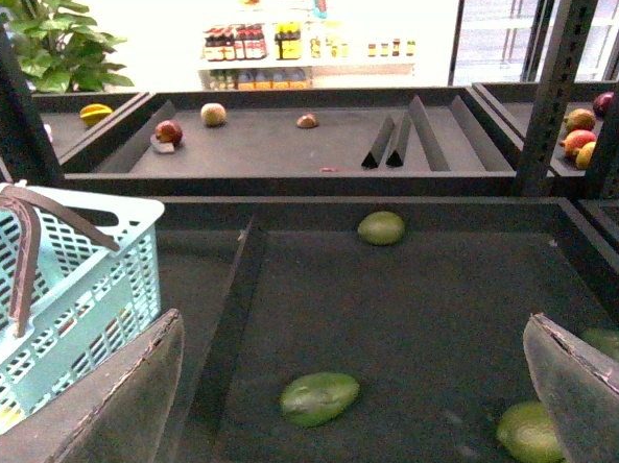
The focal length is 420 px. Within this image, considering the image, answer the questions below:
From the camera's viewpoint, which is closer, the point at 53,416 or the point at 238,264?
the point at 53,416

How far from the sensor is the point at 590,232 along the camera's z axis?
721mm

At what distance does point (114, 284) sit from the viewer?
19.17 inches

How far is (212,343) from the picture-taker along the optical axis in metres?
0.540

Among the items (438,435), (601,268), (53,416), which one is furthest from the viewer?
(601,268)

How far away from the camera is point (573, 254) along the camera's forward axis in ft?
2.442

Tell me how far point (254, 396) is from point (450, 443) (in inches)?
9.82

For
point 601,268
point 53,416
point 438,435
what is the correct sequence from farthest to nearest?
point 601,268
point 438,435
point 53,416

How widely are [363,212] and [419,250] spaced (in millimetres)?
135

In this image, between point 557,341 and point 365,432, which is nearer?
point 557,341

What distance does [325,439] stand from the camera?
0.490 metres

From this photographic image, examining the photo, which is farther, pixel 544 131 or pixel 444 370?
pixel 544 131

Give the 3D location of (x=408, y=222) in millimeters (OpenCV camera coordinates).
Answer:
(205, -18, 854)

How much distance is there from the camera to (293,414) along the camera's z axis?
1.611 ft

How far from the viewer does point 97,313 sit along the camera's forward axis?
1.538 feet

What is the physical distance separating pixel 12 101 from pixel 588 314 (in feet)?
3.696

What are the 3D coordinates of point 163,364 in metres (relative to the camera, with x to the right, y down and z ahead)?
(-0.030, 0.028, 0.086)

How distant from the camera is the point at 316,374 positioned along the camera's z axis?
20.89 inches

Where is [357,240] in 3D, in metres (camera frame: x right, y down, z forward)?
(0.098, 0.018, 0.849)

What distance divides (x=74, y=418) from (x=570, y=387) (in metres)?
0.091

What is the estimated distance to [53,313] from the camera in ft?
1.256

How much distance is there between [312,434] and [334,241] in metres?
0.418

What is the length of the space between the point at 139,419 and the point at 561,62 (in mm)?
832
